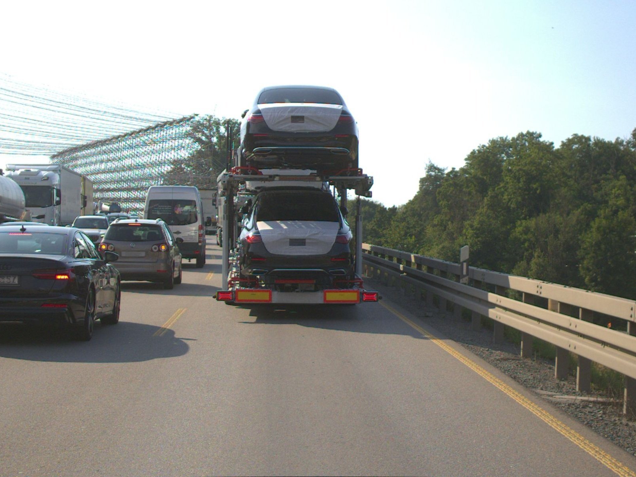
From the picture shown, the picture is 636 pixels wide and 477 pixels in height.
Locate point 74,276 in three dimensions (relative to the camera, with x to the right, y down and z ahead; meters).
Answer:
(-2.89, 0.45, 16.13)

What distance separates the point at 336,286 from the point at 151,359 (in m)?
7.20

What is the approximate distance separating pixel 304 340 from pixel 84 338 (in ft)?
9.47

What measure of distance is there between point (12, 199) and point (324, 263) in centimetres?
2676

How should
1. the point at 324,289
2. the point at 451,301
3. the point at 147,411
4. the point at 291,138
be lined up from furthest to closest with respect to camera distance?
the point at 451,301, the point at 324,289, the point at 291,138, the point at 147,411

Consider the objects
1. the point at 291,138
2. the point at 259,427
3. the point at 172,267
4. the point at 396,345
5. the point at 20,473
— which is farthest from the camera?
the point at 172,267

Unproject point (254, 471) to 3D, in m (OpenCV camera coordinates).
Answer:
(-0.39, 1.42, 8.40)

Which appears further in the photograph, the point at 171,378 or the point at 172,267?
the point at 172,267

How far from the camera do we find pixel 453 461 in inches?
349

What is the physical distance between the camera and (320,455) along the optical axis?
902 cm

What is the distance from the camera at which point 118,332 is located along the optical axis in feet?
61.1

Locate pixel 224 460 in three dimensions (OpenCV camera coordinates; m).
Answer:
(-0.60, 1.42, 8.72)

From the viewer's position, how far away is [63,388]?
1233 cm

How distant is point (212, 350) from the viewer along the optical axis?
53.3 ft

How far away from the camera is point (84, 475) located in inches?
323

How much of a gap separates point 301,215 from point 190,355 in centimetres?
572

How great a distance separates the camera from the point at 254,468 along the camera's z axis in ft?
27.7

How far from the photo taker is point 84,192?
7113cm

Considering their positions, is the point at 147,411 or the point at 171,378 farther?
the point at 171,378

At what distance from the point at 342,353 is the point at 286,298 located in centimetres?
502

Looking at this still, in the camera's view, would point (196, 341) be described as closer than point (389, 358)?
No

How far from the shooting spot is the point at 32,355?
15678 millimetres

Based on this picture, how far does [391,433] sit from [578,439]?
1.35m
